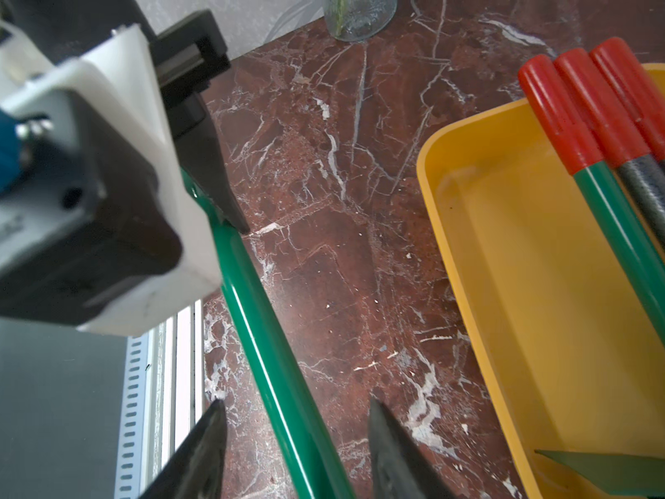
> To crop the green shaft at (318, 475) out of this picture while leaving the red grip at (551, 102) in, which edge, left or right, should the crop come from?
left
> To set a cup at the far right of the pair in the image, next to which object should it go, the green shaft or the red grip?
the red grip
> With equal real widths, which would appear wider in the image: the green shaft or the red grip?
the green shaft
